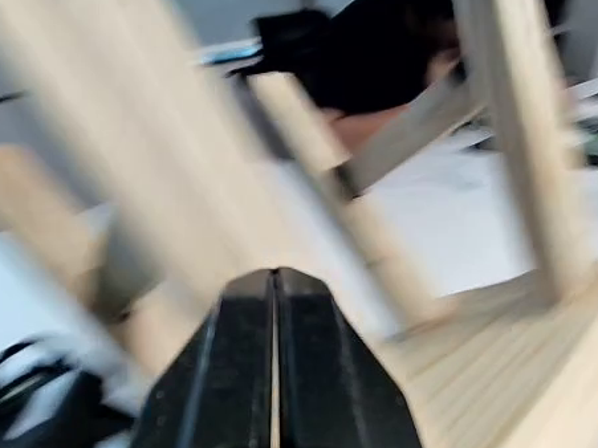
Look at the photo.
How long would a straight line from the spot at <390, 125> to the spot at <379, 389> be? I need it in inches. Round it. Roughly 8 in in a straight line.
Distance of the spot at <439, 86> from the lens? I need it in inches. Round it. Close to 8 in.
Estimate how far from the lens the spot at <318, 328> is. I need it in inches. Round it. Roughly 3 in from the viewpoint.
Which object has the greater depth, the spot at <369, 362> or the spot at <390, 125>? The farther one is the spot at <390, 125>.
